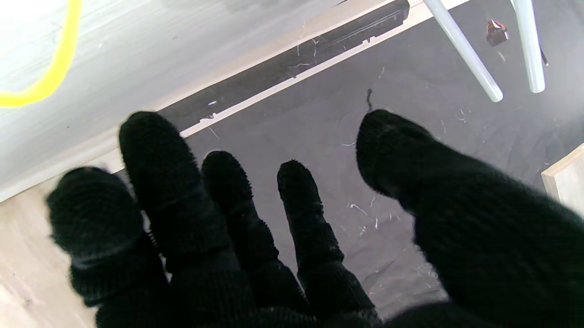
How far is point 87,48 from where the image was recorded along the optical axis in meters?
0.198

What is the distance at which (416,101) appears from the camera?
0.525 metres

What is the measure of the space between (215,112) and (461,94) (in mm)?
527

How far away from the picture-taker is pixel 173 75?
33.8cm

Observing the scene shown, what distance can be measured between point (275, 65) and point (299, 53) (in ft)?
0.171

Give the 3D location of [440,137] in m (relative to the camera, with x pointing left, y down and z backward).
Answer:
(-0.328, -0.060, -0.537)

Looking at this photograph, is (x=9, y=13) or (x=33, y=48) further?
(x=33, y=48)

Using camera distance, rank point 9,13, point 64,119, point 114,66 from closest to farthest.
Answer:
point 9,13 → point 114,66 → point 64,119

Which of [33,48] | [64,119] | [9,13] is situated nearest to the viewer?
[9,13]

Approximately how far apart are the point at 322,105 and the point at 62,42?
1.279 ft

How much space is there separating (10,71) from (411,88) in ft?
1.912

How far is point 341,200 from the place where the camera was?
1.657 ft

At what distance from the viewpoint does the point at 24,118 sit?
0.773ft

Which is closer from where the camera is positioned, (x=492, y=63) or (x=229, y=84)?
(x=229, y=84)

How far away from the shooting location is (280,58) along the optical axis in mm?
471

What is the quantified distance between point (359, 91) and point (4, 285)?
0.708 meters

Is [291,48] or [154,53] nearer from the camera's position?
[154,53]

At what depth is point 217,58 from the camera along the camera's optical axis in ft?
1.198

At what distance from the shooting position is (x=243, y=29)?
0.325m

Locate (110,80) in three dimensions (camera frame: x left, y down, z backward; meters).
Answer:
(0.188, -0.089, -0.260)

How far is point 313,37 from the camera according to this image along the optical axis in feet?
1.570

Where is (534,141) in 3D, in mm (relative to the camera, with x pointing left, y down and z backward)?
(-591, -57, -590)

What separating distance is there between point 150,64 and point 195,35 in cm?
5.9
